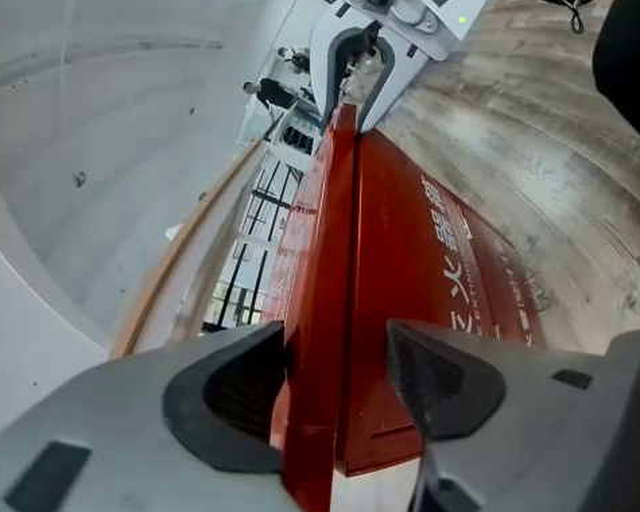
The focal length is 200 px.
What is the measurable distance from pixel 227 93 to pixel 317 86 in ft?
22.478

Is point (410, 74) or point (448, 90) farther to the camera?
point (448, 90)

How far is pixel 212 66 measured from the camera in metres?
3.777

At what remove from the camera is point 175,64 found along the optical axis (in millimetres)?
2613

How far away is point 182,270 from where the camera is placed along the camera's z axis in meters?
0.408

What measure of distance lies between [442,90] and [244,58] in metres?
5.830

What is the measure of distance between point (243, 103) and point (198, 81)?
1.395 m

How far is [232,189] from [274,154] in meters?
0.476

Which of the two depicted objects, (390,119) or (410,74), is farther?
(390,119)

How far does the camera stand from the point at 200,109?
4.628 metres

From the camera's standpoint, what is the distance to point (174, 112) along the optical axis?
11.970 ft

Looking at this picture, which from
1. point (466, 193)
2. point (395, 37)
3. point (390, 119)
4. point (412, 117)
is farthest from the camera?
point (390, 119)

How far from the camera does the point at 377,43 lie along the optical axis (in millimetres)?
116

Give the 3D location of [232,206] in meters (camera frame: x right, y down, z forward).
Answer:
(-0.284, -0.151, 0.618)

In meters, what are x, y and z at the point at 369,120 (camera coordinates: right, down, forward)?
(0.047, -0.129, 0.164)

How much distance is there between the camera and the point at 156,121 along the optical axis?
3261 millimetres

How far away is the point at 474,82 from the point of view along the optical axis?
0.588 metres

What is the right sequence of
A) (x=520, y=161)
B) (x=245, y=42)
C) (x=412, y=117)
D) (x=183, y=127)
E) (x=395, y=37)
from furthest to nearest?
1. (x=183, y=127)
2. (x=245, y=42)
3. (x=412, y=117)
4. (x=520, y=161)
5. (x=395, y=37)

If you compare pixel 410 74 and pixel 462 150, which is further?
pixel 462 150

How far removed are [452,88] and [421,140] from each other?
0.356 metres

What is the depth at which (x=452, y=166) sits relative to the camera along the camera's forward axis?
0.697 m

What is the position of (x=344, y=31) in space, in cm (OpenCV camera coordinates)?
(1.7, -18.2, 10.5)

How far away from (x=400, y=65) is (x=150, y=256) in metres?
7.438
